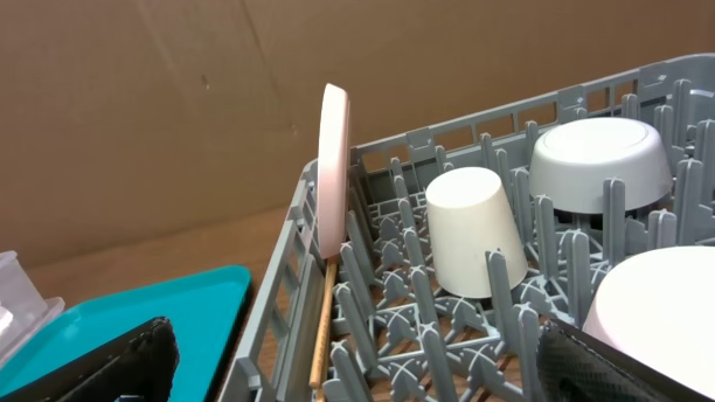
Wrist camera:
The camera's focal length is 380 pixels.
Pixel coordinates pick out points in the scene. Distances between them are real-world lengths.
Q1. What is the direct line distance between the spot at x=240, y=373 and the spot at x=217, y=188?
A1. about 48.7 centimetres

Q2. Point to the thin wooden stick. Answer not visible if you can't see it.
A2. x=324, y=330

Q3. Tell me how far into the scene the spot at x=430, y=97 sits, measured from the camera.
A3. about 56.3 centimetres

